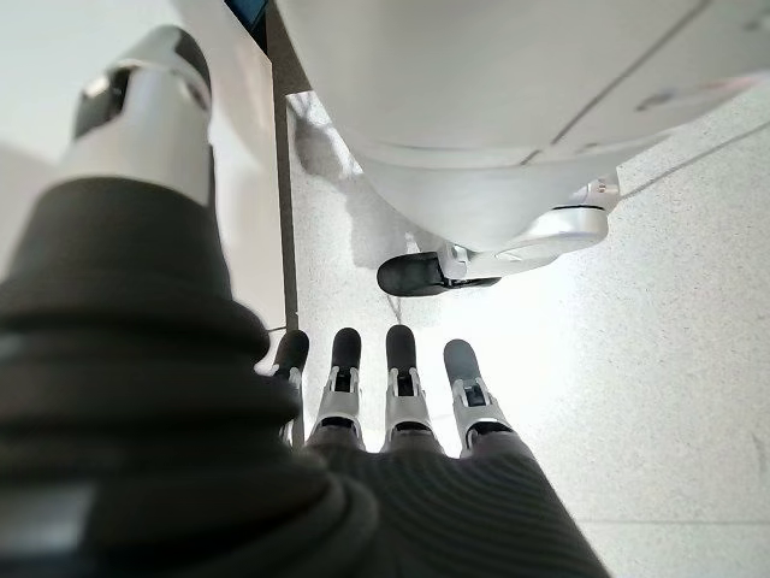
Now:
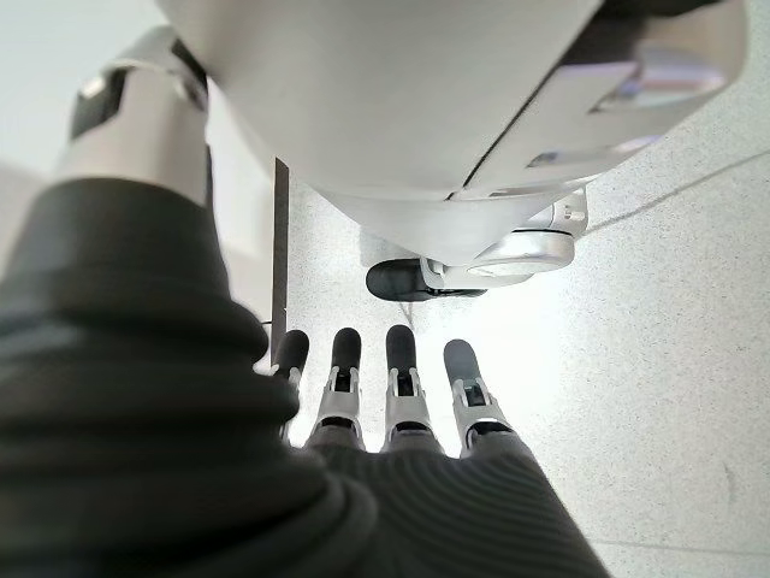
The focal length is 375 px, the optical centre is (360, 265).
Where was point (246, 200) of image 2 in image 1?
[251, 206]
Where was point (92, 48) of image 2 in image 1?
[91, 60]
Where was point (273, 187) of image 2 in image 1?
[277, 189]
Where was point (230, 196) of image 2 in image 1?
[236, 203]
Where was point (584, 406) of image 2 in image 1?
[607, 388]
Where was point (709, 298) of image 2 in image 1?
[725, 269]
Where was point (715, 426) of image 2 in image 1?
[740, 398]
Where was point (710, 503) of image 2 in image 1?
[741, 475]
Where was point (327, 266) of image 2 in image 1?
[337, 267]
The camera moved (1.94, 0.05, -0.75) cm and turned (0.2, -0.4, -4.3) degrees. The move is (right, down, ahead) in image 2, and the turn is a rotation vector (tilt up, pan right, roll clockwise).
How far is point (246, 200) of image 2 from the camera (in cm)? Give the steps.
Match in image 1: (251, 206)
Lens distortion: small
Without the rotation = (251, 206) rotated by (-0.2, 0.4, 4.3) degrees = (259, 200)
Disparity in x = 259 - 246 = 13 px
Pixels from centre = 259 - 360 = -101 px
Depth = (focal length · move right - pixels from centre · move ahead) / disparity = (375 · 1.94 - (-101) · (-0.75)) / 13 = (727.5 - 75.75) / 13 = 651.75 / 13 = 50.1 cm
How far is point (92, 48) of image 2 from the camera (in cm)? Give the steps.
Match in image 1: (91, 60)
Lens distortion: too large to triangulate
Depth by eye ≈ 29.2 cm
